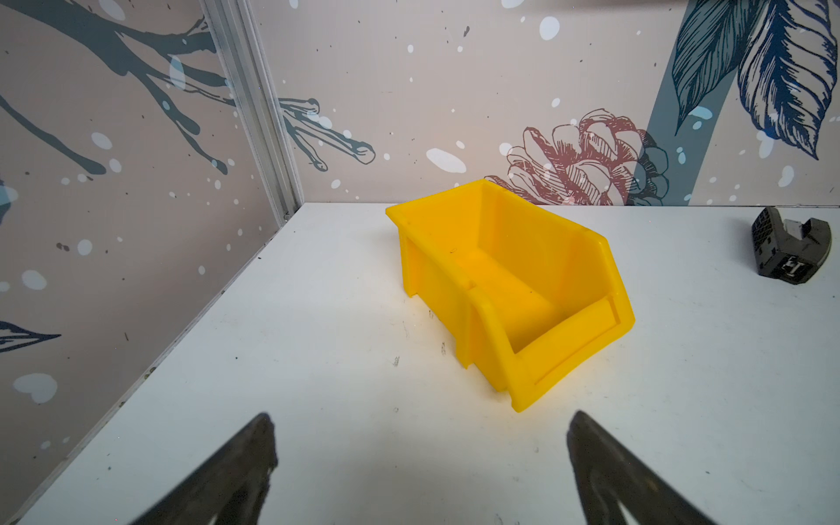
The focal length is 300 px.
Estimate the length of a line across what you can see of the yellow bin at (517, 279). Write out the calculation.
True size ≈ 18.3 cm
Edge pixels: (448, 190), (579, 363)
Size in the image = √((579 − 448)² + (363 − 190)²) = 217 px
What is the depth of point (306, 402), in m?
0.219
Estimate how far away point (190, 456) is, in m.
0.194
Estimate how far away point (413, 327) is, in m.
0.268
